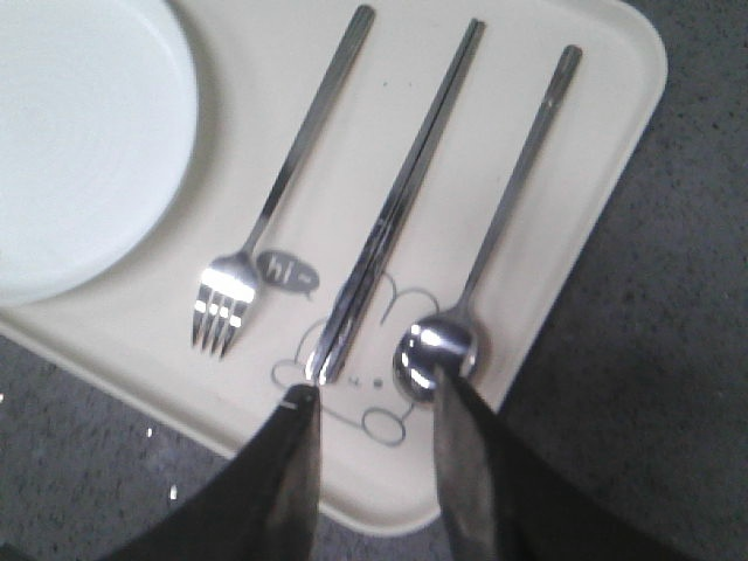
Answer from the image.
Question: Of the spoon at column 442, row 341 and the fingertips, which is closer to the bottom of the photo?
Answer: The fingertips.

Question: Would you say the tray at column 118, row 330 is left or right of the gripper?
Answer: Left.

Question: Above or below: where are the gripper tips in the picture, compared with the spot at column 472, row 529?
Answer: Above.

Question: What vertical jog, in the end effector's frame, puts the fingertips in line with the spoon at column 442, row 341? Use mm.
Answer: Down 48 millimeters.

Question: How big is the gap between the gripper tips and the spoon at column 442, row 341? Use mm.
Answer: Approx. 137 millimeters.

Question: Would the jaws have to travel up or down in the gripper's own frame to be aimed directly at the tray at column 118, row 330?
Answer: Down.

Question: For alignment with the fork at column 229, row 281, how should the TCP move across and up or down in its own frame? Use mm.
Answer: Left 69 millimeters, down 28 millimeters.

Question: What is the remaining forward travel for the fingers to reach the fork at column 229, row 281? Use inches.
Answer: Approx. 5.8 inches.

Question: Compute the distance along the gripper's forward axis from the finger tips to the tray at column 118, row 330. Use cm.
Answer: Approx. 14.6 centimeters.

